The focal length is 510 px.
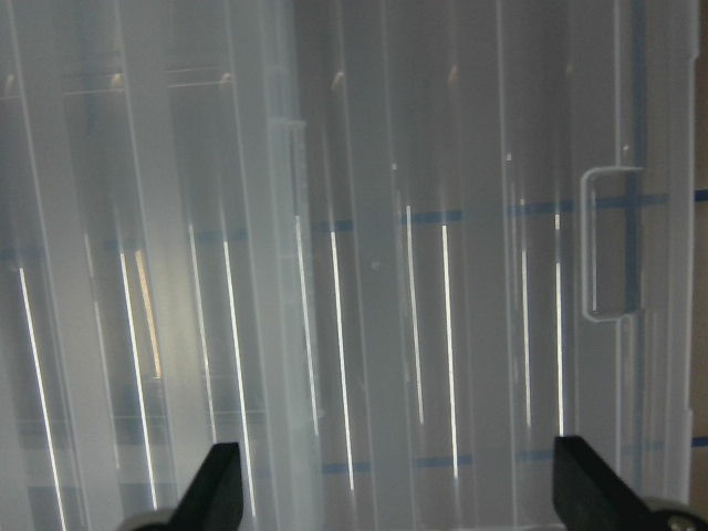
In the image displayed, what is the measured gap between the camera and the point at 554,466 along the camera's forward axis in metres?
0.146

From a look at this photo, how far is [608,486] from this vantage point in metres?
0.117

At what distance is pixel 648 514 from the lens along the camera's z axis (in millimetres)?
108

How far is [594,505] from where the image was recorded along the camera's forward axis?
12.0 centimetres
